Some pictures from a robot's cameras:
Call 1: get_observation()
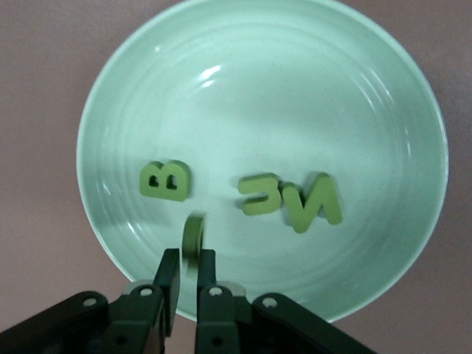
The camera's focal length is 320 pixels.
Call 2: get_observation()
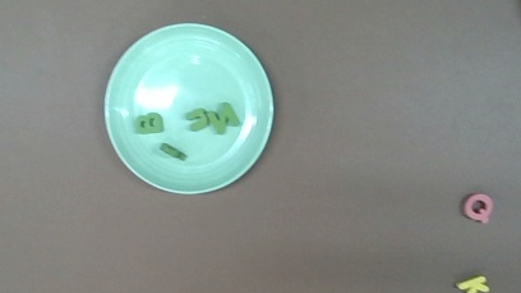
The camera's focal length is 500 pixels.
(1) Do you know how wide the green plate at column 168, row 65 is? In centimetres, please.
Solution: 20.3 cm
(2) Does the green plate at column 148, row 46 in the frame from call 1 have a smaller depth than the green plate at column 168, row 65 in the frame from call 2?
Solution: yep
